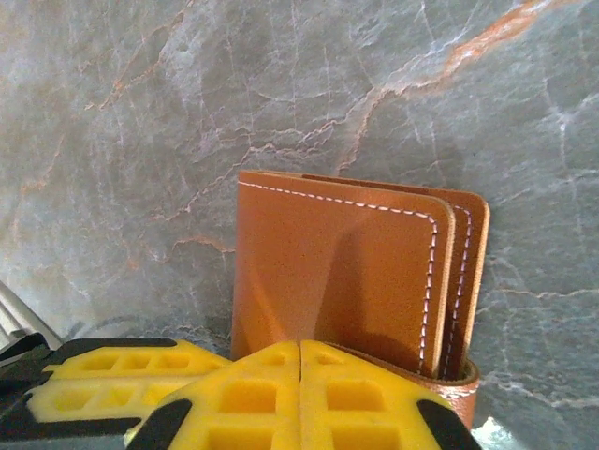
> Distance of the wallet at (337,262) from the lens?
9.3 cm.
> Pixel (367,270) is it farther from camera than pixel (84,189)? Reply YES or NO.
NO.
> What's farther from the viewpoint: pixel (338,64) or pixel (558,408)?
Pixel (338,64).
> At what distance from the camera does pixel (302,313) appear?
10.4 cm.
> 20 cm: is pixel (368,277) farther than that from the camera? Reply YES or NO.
NO.
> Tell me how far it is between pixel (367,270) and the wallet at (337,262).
0.9 cm.
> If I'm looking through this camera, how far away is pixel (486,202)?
8.6 cm.
